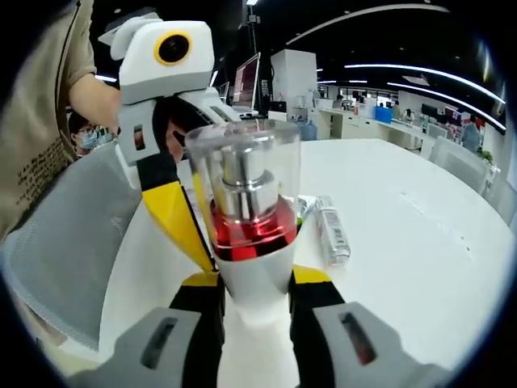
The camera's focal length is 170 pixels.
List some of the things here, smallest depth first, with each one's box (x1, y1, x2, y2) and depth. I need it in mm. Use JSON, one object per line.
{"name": "computer monitor", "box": [233, 53, 260, 110], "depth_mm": 620}
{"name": "computer monitor", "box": [217, 82, 229, 103], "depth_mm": 1397}
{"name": "blue box", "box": [375, 107, 393, 123], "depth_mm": 1865}
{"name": "white cabinet", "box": [341, 116, 388, 140], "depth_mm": 2246}

